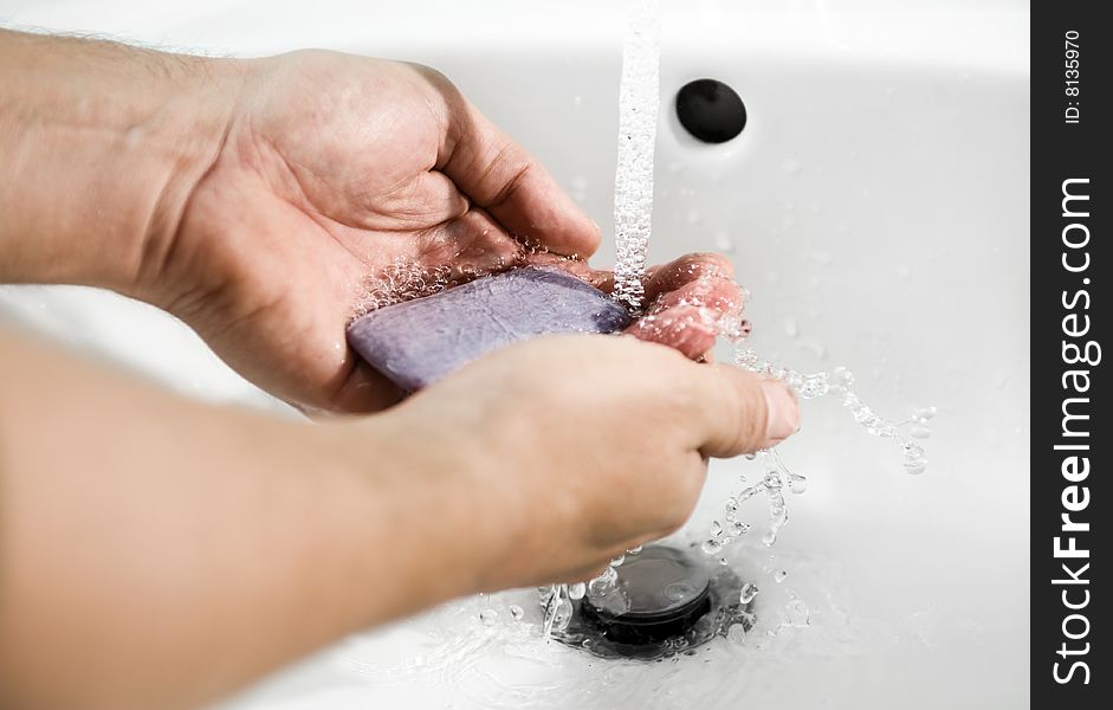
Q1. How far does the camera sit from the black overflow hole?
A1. Seen from the camera, the black overflow hole lies at a depth of 27.5 inches.

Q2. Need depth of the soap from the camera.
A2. The scene depth at the soap is 21.3 inches.

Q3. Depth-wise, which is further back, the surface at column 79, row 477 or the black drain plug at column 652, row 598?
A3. Of the surface at column 79, row 477 and the black drain plug at column 652, row 598, the more distant from the viewpoint is the black drain plug at column 652, row 598.

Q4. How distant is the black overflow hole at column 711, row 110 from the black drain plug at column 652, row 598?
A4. Taking depth into account, the black drain plug at column 652, row 598 and the black overflow hole at column 711, row 110 are 7.5 inches apart.

